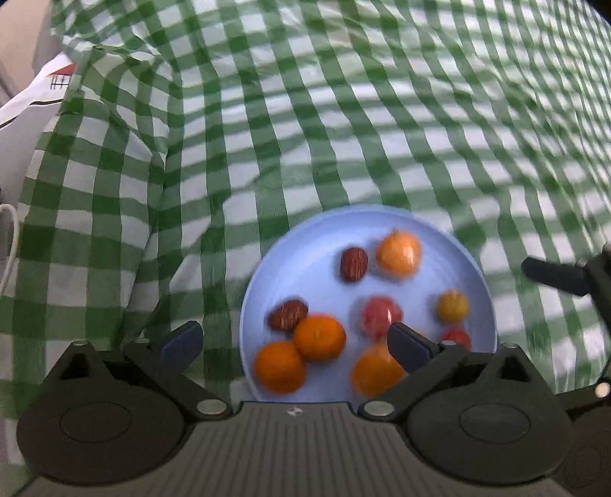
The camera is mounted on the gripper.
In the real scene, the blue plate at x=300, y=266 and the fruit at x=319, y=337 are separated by 66 millimeters, point to point.
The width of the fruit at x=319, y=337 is 37 millimeters.
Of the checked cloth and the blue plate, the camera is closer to the blue plate.
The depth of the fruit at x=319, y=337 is 187 millimeters.
